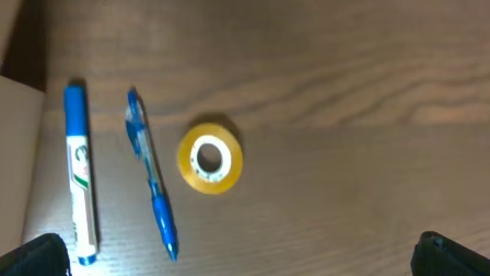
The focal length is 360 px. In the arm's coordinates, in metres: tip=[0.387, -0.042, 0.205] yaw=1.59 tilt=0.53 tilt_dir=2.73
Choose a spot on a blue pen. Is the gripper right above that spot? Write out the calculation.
Blue pen: at (137, 128)
Going straight down, the gripper lands at: (178, 185)
Offset right in the image ~ -0.034 m
Offset up in the image ~ 0.047 m
Image right, in the arm's axes = (cos(yaw), sin(yaw)) = (cos(1.59), sin(1.59)) = (-0.019, 1.000)
Image up, in the arm's axes = (-sin(yaw), cos(yaw)) = (-1.000, -0.019)
Move = offset right * image right + offset up * image up = -0.034 * (-0.019, 1.000) + 0.047 * (-1.000, -0.019) = (-0.046, -0.035) m
Target = tip + move = (0.387, -0.042) + (-0.046, -0.035) = (0.341, -0.077) m
Length of the move = sqrt((-0.046)**2 + (-0.035)**2) = 0.058 m
Lined up (within 0.02 m)? 0.058 >= 0.02, so no
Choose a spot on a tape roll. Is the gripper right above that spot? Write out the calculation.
Tape roll: at (210, 182)
Going straight down, the gripper lands at: (178, 185)
Offset right in the image ~ 0.025 m
Offset up in the image ~ 0.004 m
Image right, in the arm's axes = (cos(yaw), sin(yaw)) = (cos(1.59), sin(1.59)) = (-0.019, 1.000)
Image up, in the arm's axes = (-sin(yaw), cos(yaw)) = (-1.000, -0.019)
Move = offset right * image right + offset up * image up = 0.025 * (-0.019, 1.000) + 0.004 * (-1.000, -0.019) = (-0.004, 0.025) m
Target = tip + move = (0.387, -0.042) + (-0.004, 0.025) = (0.383, -0.017) m
Length of the move = sqrt((-0.004)**2 + 0.025**2) = 0.025 m
Lined up (within 0.02 m)? 0.025 >= 0.02, so no
